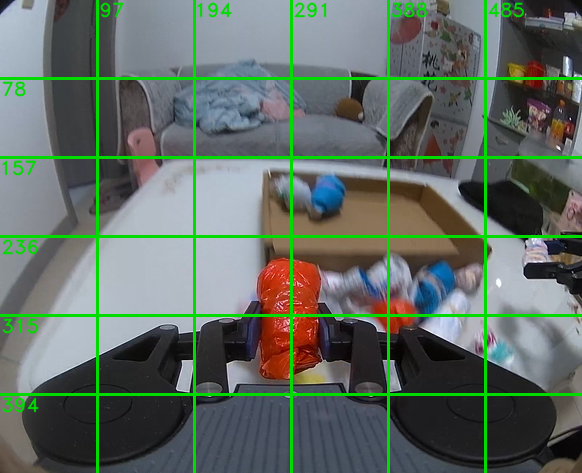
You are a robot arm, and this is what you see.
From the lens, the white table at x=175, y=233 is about 37.9 centimeters away.
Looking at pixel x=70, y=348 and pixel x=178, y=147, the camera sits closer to pixel x=70, y=348.
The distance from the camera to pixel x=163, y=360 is 7.1 centimeters.
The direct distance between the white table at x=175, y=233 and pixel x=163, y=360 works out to 33.9 centimeters.
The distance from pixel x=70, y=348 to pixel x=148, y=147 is 114.0 centimeters.
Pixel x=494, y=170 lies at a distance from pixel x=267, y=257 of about 169.3 centimeters.
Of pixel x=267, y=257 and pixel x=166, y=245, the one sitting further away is pixel x=166, y=245.
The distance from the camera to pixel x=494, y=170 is 128.3 centimeters.
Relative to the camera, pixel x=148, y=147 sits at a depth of 108.7 centimeters.
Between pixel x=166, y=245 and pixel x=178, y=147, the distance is 103.1 centimeters.
